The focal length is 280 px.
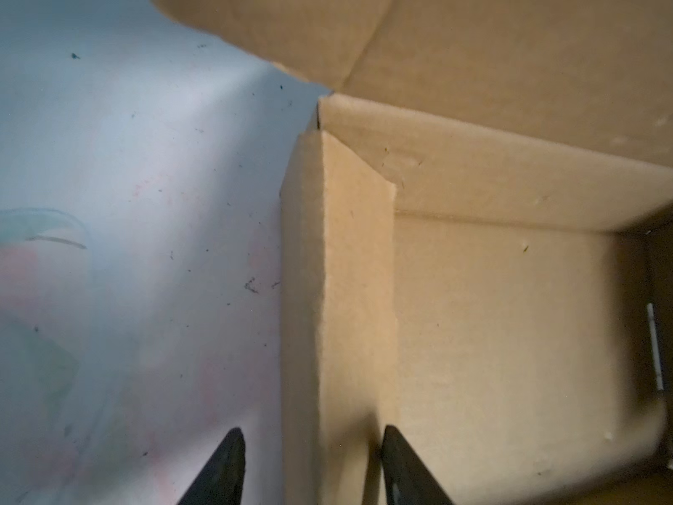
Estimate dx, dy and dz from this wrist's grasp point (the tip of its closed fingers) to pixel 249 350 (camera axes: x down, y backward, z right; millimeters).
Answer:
(-18, -29, -29)

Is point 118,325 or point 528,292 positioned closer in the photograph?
point 118,325

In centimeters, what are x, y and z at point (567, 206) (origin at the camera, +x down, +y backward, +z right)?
(-2.2, -16.8, 12.4)

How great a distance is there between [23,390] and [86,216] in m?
0.063

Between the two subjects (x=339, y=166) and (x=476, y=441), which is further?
(x=476, y=441)

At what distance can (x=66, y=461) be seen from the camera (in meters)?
0.088

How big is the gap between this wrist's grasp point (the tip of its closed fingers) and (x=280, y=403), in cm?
3.4

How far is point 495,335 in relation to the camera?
16.7cm

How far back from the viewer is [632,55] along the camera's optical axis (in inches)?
2.88

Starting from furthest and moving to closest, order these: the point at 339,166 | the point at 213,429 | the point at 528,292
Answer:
the point at 528,292 > the point at 213,429 > the point at 339,166

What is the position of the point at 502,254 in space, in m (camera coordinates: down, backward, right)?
(0.002, -0.177, 0.096)

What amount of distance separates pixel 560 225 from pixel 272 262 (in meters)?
0.179

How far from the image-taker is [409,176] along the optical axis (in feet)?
0.397

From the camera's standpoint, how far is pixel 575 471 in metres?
0.176

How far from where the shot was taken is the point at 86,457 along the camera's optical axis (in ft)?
0.296

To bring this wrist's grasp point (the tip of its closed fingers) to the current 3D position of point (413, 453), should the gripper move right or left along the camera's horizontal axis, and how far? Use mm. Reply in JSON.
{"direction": "right", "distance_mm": 31}

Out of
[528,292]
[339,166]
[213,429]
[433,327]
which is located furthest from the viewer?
[528,292]

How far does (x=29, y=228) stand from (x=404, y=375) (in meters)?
0.170

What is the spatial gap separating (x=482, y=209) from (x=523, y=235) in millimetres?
48

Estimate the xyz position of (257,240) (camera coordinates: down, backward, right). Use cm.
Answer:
(-0.5, -12.9, -3.7)

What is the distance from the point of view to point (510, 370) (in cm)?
16.7

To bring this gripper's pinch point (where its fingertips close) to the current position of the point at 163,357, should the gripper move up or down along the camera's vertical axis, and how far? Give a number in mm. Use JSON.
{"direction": "up", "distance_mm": 18}

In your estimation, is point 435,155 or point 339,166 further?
point 435,155

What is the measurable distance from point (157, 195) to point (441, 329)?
0.492 feet

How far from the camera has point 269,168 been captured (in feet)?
0.449

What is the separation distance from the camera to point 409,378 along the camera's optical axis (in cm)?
14.2

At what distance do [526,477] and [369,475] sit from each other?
5.44 inches
